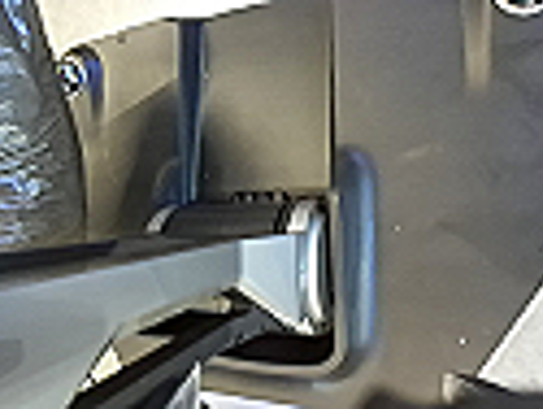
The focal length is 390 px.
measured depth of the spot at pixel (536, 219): 34.2cm.
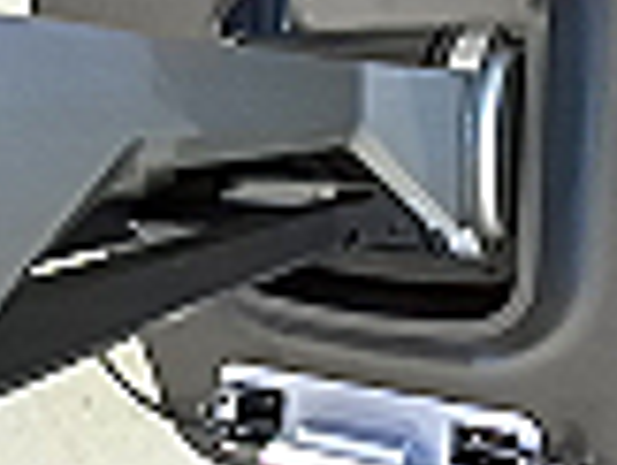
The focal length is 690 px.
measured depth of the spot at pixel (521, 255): 35.2cm.
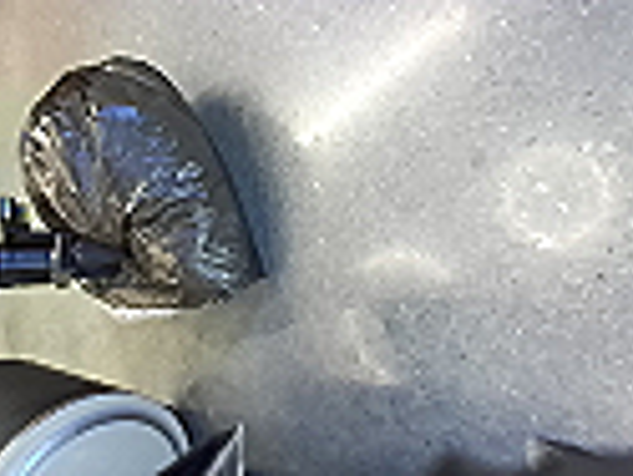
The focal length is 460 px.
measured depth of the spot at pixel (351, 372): 51.1cm.
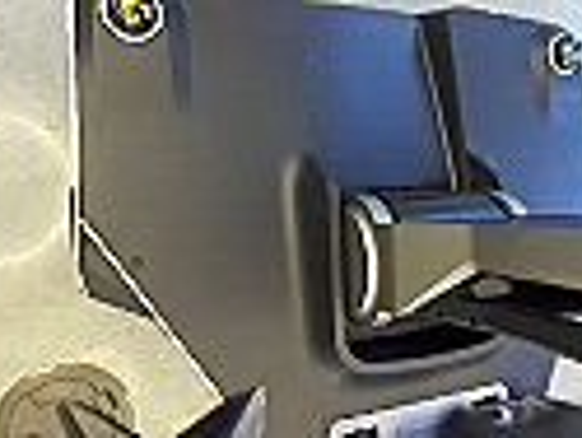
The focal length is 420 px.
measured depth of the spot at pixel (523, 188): 52.1cm.
